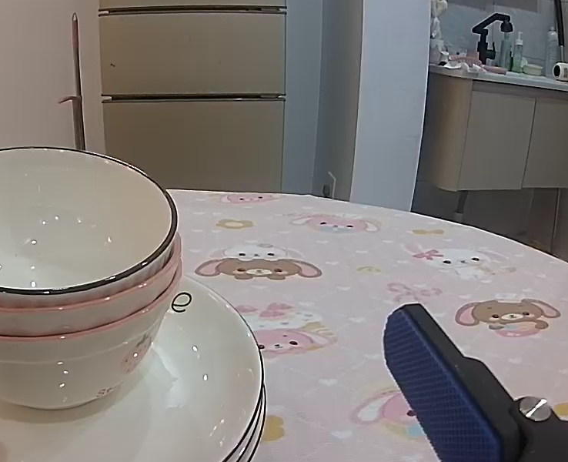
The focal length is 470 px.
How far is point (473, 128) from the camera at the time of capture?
60.20 inches

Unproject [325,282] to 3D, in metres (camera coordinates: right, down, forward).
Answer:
(0.034, 0.041, 0.378)

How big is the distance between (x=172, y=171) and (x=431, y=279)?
1.067 metres

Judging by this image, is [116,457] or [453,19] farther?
[453,19]

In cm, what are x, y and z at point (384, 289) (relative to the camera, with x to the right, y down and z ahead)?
(8.1, 4.7, 37.4)

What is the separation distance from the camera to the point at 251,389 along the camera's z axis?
19.6 cm

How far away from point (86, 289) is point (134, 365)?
58 millimetres

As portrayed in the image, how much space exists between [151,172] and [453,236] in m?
1.032

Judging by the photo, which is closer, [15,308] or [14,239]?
[15,308]

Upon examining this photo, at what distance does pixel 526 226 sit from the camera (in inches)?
89.90

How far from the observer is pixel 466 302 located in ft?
1.172

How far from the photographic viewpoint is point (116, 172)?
0.218m

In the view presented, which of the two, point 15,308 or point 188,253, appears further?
point 188,253

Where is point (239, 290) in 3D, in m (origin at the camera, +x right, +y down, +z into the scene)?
(-0.032, 0.045, 0.355)

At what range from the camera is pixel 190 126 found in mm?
1288

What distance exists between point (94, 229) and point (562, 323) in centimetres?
34.5

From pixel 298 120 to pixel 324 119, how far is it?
0.136 metres

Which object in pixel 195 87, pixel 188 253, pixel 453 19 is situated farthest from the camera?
pixel 453 19

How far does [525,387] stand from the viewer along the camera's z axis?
0.859 feet

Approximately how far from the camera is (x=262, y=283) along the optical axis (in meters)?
0.367

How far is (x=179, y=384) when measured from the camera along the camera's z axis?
0.758ft

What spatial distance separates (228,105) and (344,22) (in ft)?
1.797

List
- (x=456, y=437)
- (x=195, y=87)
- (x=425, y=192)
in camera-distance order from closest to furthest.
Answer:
1. (x=456, y=437)
2. (x=195, y=87)
3. (x=425, y=192)
